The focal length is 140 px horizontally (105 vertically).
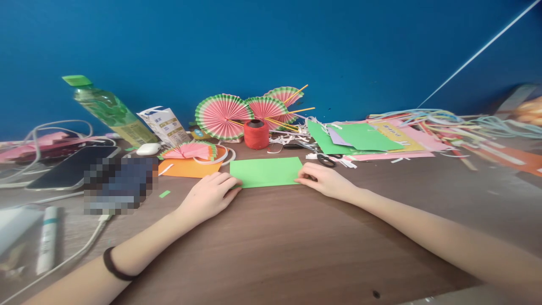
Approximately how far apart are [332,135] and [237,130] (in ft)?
0.949

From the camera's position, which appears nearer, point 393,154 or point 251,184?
point 251,184

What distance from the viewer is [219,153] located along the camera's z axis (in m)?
0.334

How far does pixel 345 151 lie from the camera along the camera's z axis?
0.362m

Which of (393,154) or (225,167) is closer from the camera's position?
(225,167)

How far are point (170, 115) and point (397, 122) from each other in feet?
2.303

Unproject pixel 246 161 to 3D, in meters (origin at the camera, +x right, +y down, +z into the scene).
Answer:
(-0.049, 0.027, 0.336)

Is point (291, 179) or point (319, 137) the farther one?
point (319, 137)

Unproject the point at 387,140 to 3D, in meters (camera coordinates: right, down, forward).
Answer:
(0.354, -0.051, 0.395)

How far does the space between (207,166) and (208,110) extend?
179 mm

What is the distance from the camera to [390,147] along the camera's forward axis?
1.224 feet

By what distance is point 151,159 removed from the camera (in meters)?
0.340

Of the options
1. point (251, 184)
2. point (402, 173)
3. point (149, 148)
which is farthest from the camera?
point (149, 148)

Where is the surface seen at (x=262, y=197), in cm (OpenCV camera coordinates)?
(-0.8, 11.3, 26.6)

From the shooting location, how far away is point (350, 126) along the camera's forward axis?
0.462 metres

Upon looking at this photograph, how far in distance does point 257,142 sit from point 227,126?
0.100 metres

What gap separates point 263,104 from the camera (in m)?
0.344

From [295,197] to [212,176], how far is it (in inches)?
6.60

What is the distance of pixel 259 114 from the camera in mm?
368

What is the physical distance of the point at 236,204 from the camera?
0.254 m

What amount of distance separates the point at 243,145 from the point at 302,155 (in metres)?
0.172

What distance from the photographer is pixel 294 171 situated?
1.028ft

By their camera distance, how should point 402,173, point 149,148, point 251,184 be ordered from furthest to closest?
point 149,148 > point 402,173 > point 251,184
